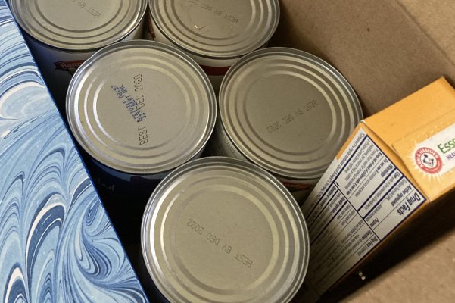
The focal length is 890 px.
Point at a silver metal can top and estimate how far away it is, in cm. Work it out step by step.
Position in the image: (287, 110)
Opposite edges: (223, 79), (344, 141)
Apparent size = sqrt((344 - 223)^2 + (141 - 79)^2) = 136 px
Real size ≈ 7.2 cm
Distance from the camera = focal length * real size / apparent size = 890 * 7.2 / 136 = 47.1 cm
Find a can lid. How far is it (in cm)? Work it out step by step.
Position in the image: (141, 107)
Opposite edges: (67, 98), (214, 116)
Apparent size = sqrt((214 - 67)^2 + (116 - 98)^2) = 148 px
Real size ≈ 7.5 cm
Distance from the camera = focal length * real size / apparent size = 890 * 7.5 / 148 = 45.1 cm
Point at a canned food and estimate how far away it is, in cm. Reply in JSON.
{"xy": [75, 6], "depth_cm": 48.7}
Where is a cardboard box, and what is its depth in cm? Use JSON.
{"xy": [393, 176], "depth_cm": 38.3}
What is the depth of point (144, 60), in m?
0.47
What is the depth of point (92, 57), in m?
0.46
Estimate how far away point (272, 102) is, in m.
0.47
